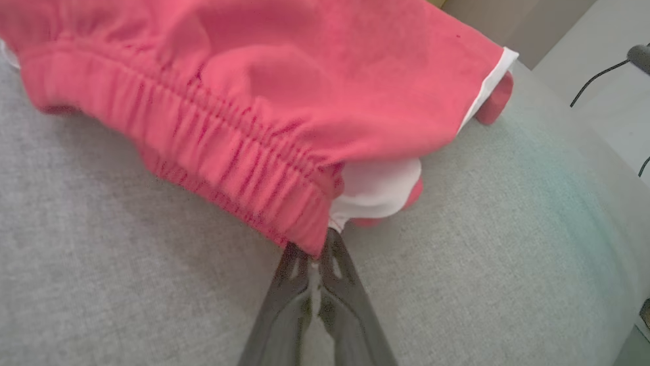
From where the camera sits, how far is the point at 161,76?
84mm

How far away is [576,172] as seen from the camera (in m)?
0.323

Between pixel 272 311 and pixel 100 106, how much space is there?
0.069 meters

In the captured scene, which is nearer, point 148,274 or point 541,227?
point 148,274

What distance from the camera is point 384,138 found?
0.365 ft

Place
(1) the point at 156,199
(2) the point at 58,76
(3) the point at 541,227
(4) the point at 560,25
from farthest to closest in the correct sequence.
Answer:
(4) the point at 560,25 → (3) the point at 541,227 → (1) the point at 156,199 → (2) the point at 58,76

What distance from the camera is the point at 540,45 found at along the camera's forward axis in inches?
30.68

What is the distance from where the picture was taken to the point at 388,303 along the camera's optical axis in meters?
0.133

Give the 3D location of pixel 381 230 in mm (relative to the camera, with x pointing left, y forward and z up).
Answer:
(-27, 153, -23)

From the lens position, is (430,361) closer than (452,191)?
Yes

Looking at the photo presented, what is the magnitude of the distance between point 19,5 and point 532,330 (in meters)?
0.251

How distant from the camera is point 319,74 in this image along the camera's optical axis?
0.394ft

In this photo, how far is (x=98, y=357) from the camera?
0.263ft

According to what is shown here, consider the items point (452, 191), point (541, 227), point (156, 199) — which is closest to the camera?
point (156, 199)

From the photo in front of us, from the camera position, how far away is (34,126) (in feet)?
0.360

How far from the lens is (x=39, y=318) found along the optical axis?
7.9 centimetres

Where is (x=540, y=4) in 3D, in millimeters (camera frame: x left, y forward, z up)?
(-420, 648, 347)

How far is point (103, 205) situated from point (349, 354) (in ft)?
0.308

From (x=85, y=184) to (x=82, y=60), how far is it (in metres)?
0.043

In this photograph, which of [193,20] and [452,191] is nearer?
[193,20]

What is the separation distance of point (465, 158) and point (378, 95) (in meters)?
0.112

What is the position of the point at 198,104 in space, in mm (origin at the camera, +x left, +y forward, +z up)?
(33, 84, 20)

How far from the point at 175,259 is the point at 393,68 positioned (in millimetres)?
135
